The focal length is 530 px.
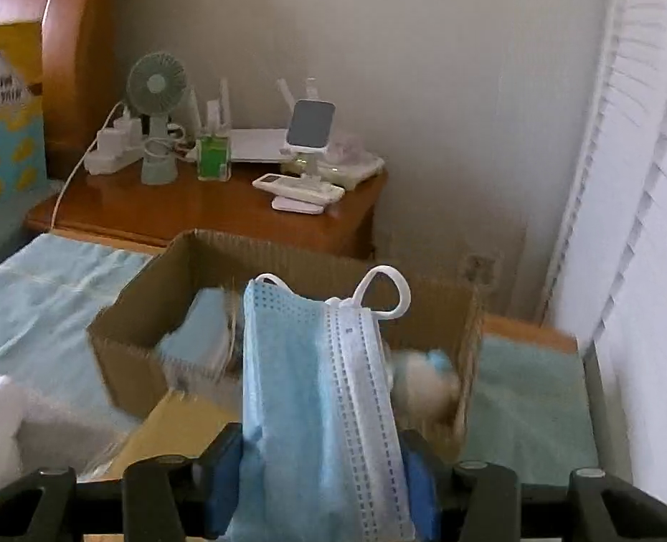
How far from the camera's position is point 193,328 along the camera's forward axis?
34.4 centimetres

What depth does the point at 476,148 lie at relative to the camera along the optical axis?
0.906 metres

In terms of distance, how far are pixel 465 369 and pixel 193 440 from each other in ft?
0.524

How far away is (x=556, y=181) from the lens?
0.883 m

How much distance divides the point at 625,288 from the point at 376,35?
65.0cm

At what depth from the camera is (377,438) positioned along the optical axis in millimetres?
122

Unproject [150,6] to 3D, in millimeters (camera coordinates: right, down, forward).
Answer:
(-358, -534, 927)

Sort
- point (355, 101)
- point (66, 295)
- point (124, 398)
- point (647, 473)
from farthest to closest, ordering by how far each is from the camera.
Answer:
1. point (355, 101)
2. point (66, 295)
3. point (124, 398)
4. point (647, 473)

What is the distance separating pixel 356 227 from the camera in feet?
2.501

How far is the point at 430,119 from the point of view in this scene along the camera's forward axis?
0.904 meters

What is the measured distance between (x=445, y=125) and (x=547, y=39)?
0.791 feet

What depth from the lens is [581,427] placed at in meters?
0.342

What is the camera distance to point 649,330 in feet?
1.068

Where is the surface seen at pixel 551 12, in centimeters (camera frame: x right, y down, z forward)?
(35.7, -43.2, 75.5)

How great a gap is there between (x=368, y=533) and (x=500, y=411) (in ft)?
0.858

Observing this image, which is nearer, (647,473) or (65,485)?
(65,485)

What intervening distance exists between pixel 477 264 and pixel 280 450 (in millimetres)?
939

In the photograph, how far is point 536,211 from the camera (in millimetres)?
921

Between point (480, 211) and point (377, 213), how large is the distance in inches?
7.67

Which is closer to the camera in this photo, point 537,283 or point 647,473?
point 647,473

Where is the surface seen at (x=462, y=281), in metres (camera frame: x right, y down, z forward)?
(0.255, 0.019, 1.038)

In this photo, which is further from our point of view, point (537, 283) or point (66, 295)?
point (537, 283)

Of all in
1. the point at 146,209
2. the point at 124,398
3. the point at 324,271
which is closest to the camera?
the point at 124,398
